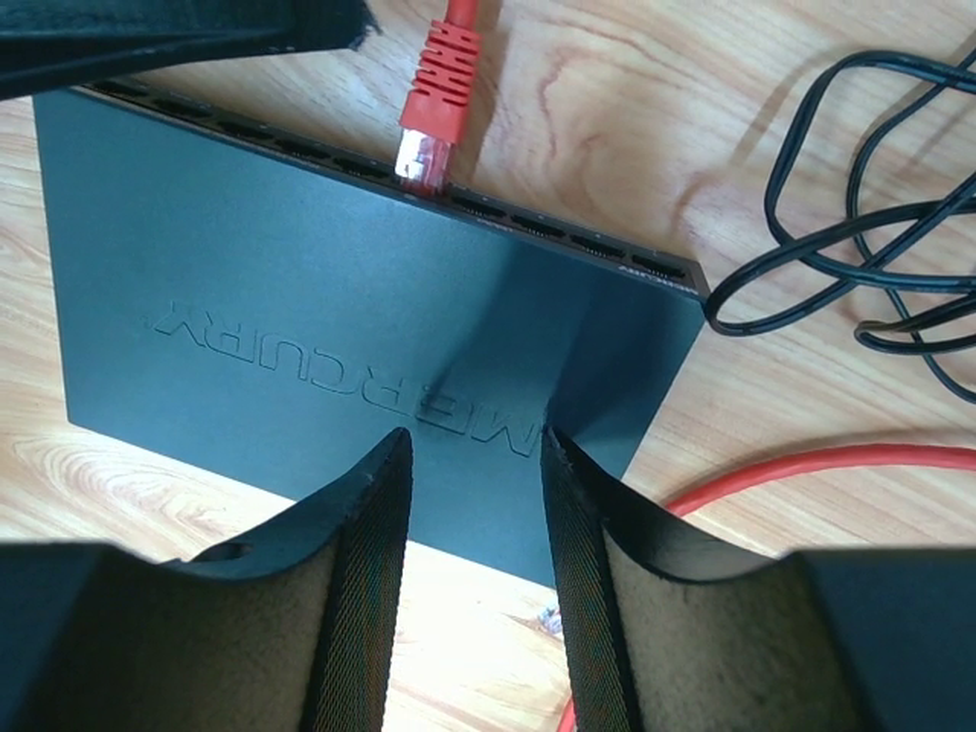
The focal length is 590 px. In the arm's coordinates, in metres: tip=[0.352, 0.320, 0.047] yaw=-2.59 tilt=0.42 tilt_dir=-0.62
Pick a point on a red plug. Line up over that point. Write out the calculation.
Red plug: at (435, 110)
Spot straight below the gripper: (479, 435)
Error right in the image ≈ -0.010 m
Error up in the image ≈ 0.077 m
Image right, in the arm's axes = (cos(yaw), sin(yaw)) = (cos(-2.59), sin(-2.59)) = (-0.852, -0.524)
Image up, in the arm's axes = (-sin(yaw), cos(yaw)) = (0.524, -0.852)
Move = error right × image right + error up × image up = -0.010 × (-0.852, -0.524) + 0.077 × (0.524, -0.852) = (0.049, -0.060) m
Goal = tip + move = (0.352, 0.320) + (0.049, -0.060) = (0.401, 0.260) m
Distance to move = √(0.049² + (-0.060)²) = 0.077 m
Lined up already (within 0.02 m)? 0.077 ≥ 0.02, so no
